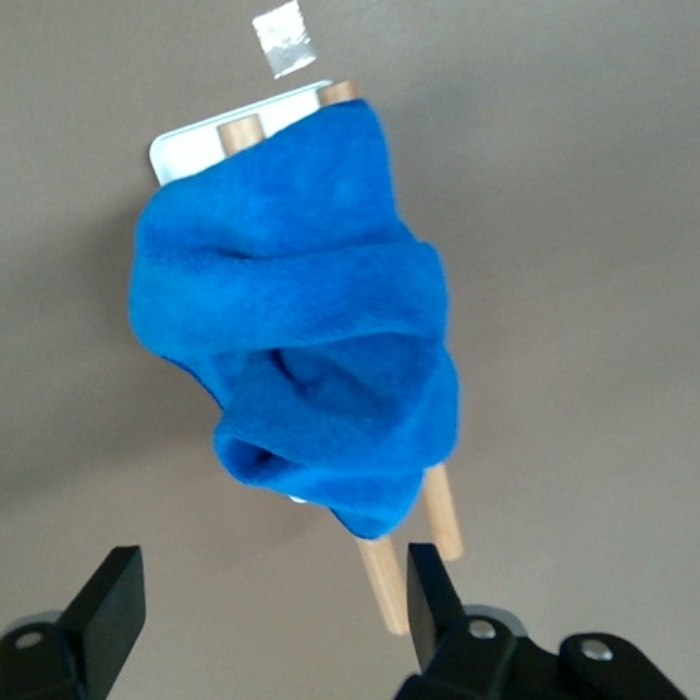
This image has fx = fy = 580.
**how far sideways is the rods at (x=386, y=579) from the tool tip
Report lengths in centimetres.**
Best guess: 4.3 centimetres to the right.

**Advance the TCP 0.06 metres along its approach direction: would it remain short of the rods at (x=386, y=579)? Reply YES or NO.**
YES.

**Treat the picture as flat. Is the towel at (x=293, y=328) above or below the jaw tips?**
In the picture, the towel at (x=293, y=328) is above the jaw tips.

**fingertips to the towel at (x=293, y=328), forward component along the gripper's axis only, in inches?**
It's 1.3 inches.

